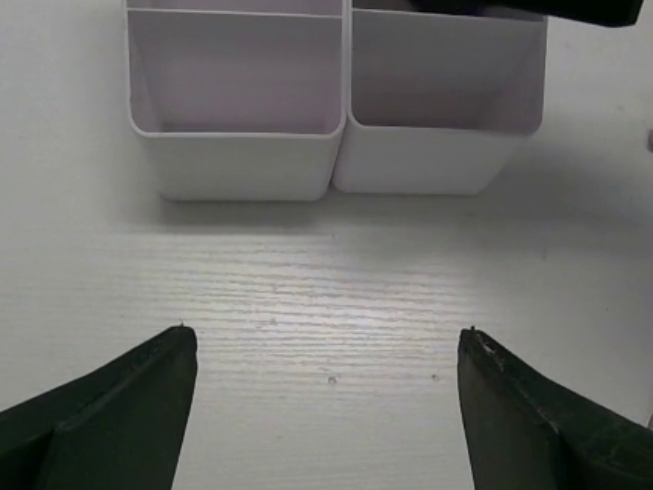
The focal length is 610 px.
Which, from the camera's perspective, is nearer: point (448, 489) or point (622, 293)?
point (448, 489)

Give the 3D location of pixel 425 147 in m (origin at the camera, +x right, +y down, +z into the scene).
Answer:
(0.048, -0.047, 0.294)

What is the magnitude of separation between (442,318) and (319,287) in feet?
0.224

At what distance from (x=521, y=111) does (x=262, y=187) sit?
0.136 m

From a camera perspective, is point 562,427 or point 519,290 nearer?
point 562,427

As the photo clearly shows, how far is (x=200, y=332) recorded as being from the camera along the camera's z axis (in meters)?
0.306

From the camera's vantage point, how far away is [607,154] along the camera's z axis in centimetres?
37.2

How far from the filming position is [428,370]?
312 millimetres

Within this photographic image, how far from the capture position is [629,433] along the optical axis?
0.263 ft

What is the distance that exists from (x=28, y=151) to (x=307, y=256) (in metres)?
0.160

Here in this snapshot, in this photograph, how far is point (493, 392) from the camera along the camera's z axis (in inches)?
4.29

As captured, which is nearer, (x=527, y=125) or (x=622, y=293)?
(x=527, y=125)

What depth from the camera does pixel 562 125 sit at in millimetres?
375

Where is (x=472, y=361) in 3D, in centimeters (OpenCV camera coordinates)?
(3.1, 2.5, 12.8)

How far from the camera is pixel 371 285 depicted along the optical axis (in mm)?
325

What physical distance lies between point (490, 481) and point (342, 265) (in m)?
0.219

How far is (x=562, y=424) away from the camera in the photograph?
8.4cm

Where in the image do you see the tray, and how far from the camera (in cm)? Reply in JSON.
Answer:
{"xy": [327, 153], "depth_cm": 28.3}
